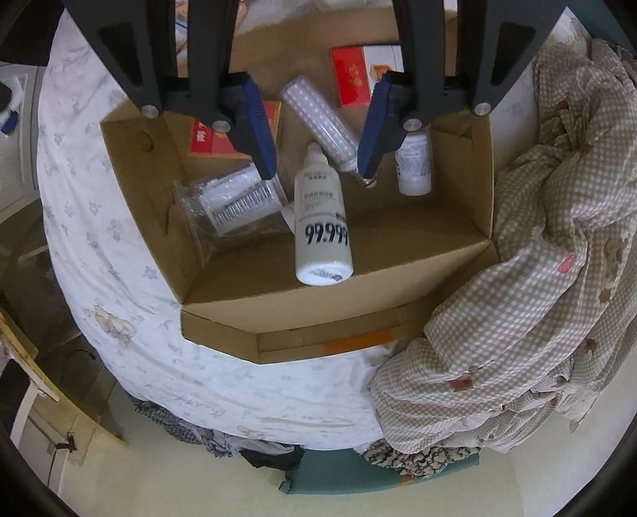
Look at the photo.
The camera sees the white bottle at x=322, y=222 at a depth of one hundred sixty-four millimetres.
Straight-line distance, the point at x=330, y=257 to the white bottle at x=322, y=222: twenty-five millimetres.
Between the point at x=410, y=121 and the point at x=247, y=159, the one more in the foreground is the point at x=410, y=121.
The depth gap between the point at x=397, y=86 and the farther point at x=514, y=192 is one hundred nineteen millimetres.
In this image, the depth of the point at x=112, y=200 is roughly two hundred forty-nine millimetres.
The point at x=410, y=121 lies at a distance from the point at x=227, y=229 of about two hundred twenty-three millimetres.
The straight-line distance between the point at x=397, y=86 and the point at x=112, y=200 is three hundred fifty-nine millimetres.
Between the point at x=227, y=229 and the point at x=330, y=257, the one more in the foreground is the point at x=330, y=257.
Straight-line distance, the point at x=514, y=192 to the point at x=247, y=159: two hundred seventy-three millimetres.
